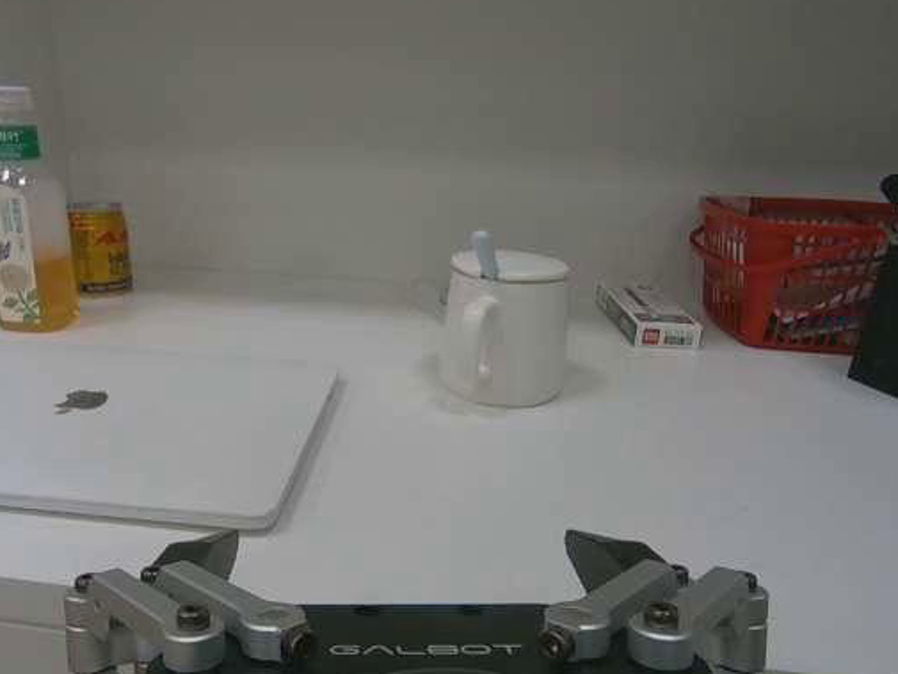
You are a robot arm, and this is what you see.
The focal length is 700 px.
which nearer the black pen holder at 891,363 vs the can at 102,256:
black pen holder
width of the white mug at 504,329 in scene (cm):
8.1
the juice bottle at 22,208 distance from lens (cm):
57.3
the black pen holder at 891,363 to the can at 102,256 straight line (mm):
698
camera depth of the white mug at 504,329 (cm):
47.3
